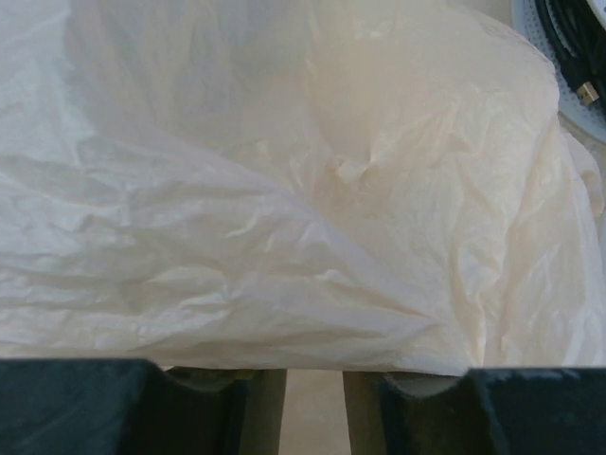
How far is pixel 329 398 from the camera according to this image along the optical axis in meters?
0.236

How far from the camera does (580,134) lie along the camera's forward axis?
26.1 cm

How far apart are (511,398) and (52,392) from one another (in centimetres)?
3.6

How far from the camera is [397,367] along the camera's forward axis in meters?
0.078

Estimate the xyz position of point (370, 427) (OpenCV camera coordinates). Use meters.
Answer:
(0.011, 0.033, 0.067)

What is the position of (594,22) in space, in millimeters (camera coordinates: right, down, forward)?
(177, -125, 242)

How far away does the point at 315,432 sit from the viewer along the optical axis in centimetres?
23.4

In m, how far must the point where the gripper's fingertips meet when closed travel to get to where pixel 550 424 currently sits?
0.120

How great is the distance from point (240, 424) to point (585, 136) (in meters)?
0.293

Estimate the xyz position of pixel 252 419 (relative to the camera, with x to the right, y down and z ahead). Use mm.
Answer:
(-8, 32, 69)

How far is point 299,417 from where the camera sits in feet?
0.769

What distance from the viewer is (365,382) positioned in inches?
3.08

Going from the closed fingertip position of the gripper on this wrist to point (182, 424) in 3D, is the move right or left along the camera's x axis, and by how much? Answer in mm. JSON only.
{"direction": "left", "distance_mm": 17}

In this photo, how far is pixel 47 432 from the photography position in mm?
30

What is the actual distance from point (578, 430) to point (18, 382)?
0.141 feet

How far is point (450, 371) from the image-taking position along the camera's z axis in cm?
7.9

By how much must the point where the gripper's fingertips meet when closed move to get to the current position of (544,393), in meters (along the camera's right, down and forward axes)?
(0.015, -0.015, -0.116)

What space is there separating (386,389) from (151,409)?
0.126 feet

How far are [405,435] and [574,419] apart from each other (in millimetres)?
24

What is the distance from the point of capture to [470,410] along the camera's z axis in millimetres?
34
